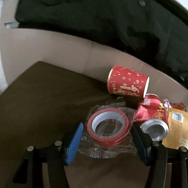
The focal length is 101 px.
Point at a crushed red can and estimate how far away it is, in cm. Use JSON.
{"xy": [152, 108], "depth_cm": 20.5}
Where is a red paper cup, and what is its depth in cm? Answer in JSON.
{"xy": [127, 86], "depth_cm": 20.8}
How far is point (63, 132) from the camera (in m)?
0.15
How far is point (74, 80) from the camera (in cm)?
24.1
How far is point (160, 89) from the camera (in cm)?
27.6
